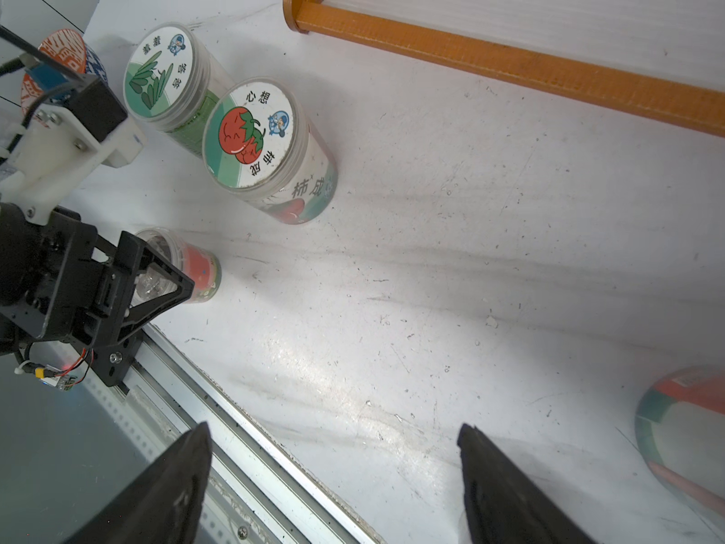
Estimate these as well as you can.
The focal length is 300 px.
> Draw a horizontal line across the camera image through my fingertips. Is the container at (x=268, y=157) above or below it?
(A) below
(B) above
B
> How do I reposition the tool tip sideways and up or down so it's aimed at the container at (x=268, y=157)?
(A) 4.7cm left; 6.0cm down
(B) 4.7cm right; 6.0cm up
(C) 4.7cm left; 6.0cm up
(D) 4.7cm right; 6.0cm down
C
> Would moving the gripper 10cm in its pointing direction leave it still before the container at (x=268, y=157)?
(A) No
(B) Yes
B
